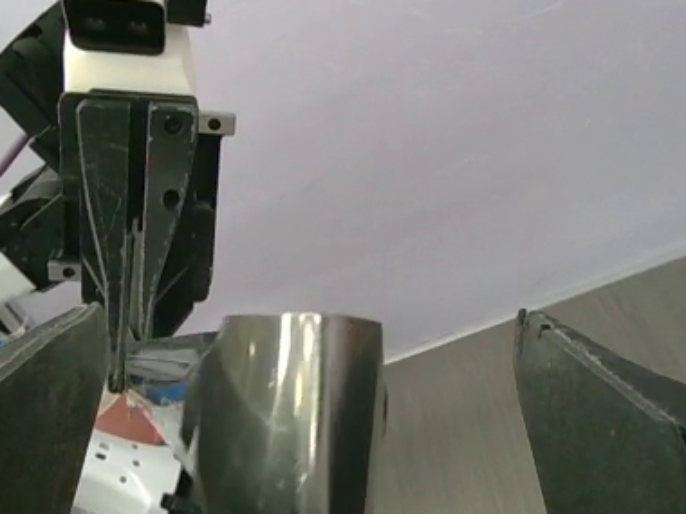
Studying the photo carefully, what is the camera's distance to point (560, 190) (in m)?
0.804

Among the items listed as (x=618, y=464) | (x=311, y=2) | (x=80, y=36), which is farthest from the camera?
(x=311, y=2)

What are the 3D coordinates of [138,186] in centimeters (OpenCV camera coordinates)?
(-8.9, -3.1, 30.5)

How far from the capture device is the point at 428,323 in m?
0.902

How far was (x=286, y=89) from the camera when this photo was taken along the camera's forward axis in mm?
730

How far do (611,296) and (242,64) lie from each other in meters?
0.462

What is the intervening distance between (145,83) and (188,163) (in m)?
0.045

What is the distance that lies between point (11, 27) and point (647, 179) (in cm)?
69.6

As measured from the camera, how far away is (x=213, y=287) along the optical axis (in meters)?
0.866

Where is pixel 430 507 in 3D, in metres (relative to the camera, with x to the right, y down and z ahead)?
(0.080, 0.229, 0.655)

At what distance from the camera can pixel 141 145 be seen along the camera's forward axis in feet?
1.004

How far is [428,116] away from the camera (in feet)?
2.466

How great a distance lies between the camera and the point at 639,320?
728 mm

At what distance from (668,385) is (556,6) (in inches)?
26.31

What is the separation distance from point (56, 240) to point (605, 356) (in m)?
0.368

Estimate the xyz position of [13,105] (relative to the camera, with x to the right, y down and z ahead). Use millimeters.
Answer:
(-183, -84, 383)

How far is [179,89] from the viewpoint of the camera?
0.324 m

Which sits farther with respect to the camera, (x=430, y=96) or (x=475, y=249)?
(x=475, y=249)

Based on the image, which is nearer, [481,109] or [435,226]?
[481,109]

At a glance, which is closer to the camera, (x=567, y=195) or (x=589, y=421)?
(x=589, y=421)

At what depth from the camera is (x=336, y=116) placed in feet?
2.456

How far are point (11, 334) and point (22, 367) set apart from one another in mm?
808

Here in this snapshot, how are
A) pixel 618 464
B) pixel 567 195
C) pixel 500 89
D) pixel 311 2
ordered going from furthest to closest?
pixel 567 195 > pixel 500 89 > pixel 311 2 > pixel 618 464
